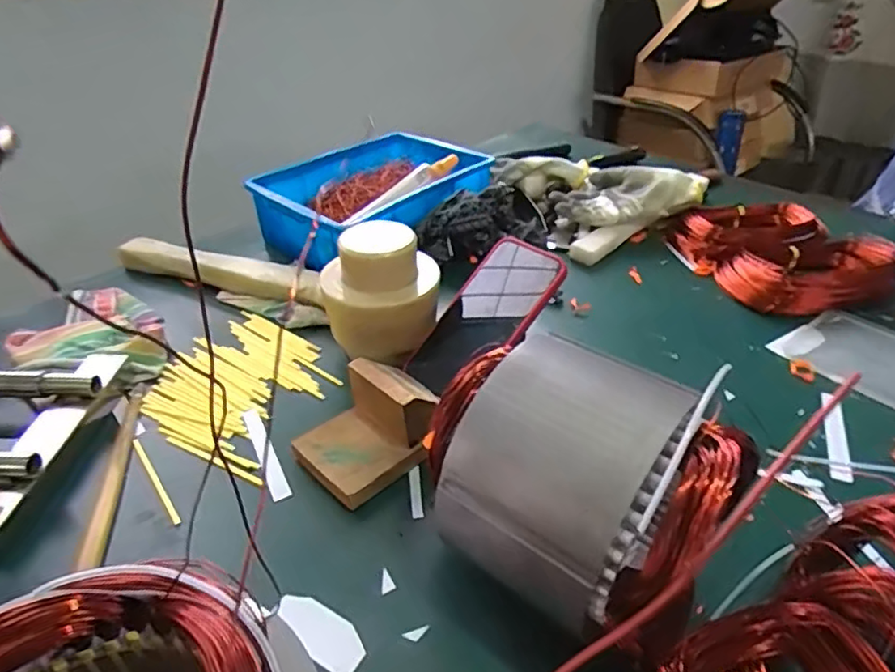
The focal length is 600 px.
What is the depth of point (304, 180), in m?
0.760
